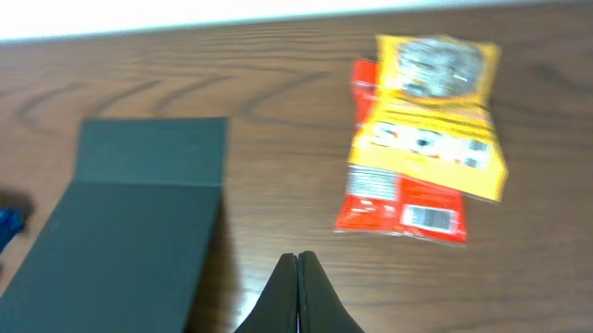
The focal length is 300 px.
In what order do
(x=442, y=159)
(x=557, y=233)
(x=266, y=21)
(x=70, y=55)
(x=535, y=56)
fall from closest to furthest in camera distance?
1. (x=442, y=159)
2. (x=557, y=233)
3. (x=535, y=56)
4. (x=266, y=21)
5. (x=70, y=55)

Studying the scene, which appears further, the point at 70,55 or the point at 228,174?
the point at 70,55

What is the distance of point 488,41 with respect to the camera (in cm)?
29.7

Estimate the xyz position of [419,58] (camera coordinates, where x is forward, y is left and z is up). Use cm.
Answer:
(27.5, -11.5, 9.8)

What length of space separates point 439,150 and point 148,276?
286 mm

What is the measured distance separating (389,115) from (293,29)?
16.1 centimetres

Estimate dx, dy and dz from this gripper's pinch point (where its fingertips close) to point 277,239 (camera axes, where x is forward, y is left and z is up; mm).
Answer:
(219, 17, -43)

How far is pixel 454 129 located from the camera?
243 mm

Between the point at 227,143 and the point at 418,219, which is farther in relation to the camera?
the point at 227,143

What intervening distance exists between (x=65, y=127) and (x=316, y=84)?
32.5 centimetres

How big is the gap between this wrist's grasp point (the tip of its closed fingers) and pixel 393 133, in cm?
18.8

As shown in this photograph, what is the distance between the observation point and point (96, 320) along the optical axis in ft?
0.89

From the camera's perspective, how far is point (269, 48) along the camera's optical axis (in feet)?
1.12

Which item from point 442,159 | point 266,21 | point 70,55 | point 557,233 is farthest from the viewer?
point 70,55

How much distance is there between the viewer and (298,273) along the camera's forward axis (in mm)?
78

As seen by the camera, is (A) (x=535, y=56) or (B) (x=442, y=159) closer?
(B) (x=442, y=159)

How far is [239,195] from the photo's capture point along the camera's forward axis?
32.7 cm

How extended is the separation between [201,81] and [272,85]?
8.7cm

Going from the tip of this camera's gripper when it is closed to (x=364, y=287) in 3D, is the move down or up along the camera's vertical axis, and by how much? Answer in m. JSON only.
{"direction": "down", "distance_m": 0.084}

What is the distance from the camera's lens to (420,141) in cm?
24.7

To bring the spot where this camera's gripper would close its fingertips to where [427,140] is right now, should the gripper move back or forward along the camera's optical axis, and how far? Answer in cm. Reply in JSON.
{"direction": "forward", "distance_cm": 15.0}

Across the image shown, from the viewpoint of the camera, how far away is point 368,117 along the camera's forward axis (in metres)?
0.27

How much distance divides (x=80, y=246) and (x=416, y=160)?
34.7 centimetres

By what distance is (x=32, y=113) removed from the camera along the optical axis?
39.5 cm

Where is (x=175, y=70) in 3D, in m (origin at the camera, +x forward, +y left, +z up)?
(0.362, 0.143, 0.114)

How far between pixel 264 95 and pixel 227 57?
0.07 meters

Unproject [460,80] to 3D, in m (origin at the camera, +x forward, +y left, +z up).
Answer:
(0.260, -0.146, 0.074)
